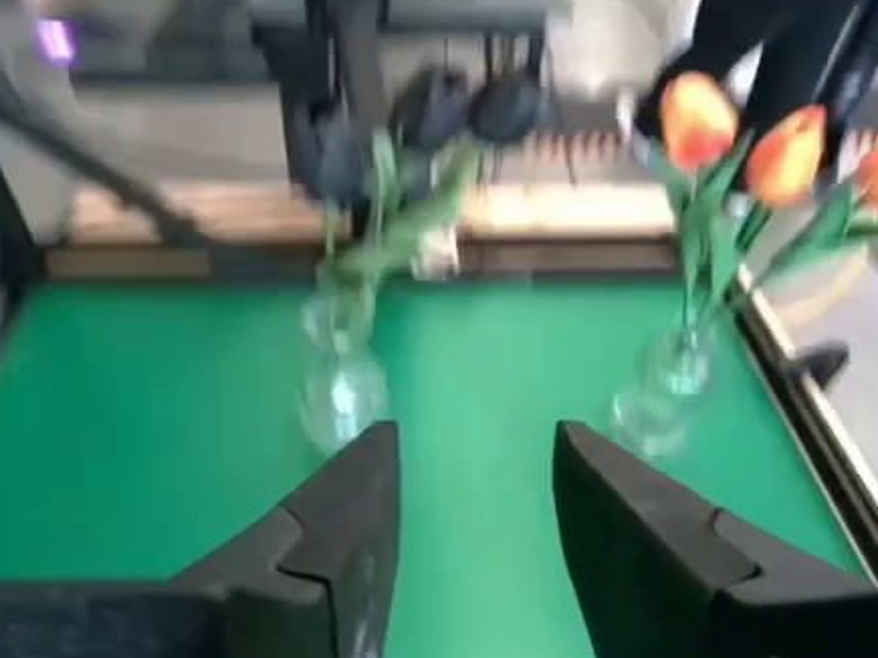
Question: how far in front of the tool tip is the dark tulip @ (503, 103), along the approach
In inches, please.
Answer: 9.8

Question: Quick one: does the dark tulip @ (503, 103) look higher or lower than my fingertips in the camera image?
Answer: higher

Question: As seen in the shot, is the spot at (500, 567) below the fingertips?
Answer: yes

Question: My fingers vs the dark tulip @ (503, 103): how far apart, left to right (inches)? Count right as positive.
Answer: 1.3

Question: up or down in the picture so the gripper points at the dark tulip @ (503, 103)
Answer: up

